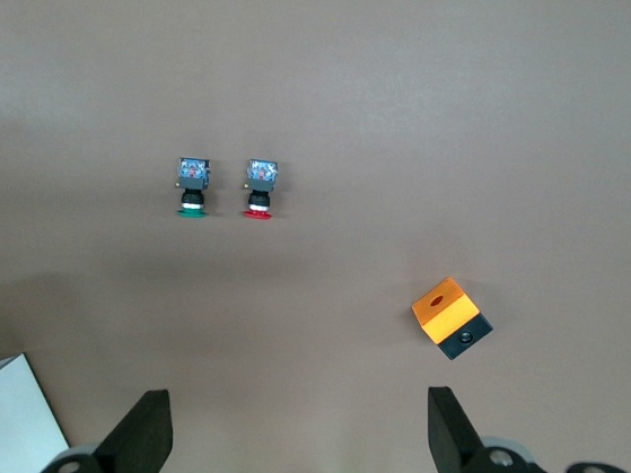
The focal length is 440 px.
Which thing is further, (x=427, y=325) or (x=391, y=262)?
(x=391, y=262)

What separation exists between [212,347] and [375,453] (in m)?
0.315

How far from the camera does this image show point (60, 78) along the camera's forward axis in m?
0.582

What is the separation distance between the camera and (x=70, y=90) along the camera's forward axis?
58.5 cm

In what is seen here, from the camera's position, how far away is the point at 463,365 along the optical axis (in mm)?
663

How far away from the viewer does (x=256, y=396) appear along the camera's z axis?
0.683 m

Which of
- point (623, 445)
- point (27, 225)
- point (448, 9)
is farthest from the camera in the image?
point (623, 445)

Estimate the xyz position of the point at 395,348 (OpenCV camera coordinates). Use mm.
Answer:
(122, 169, 658)

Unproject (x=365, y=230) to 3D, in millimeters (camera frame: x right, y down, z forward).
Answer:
(70, -8, 618)

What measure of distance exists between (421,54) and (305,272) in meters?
0.334

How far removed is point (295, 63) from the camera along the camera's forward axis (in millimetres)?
570

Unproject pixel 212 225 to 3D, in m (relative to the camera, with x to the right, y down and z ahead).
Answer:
(-0.145, -0.016, 0.622)

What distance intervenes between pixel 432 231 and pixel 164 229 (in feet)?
1.250

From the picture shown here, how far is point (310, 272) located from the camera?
0.634m

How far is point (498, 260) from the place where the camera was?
2.042 feet

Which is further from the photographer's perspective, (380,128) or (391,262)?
(391,262)

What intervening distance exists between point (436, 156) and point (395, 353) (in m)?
0.299

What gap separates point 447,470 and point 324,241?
499 millimetres

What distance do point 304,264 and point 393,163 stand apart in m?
0.191

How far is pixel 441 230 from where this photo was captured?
615 millimetres

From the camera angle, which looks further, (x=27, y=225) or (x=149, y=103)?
(x=27, y=225)

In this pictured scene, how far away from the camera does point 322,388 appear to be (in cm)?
67.8

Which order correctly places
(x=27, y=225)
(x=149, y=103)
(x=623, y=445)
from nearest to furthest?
(x=149, y=103) → (x=27, y=225) → (x=623, y=445)
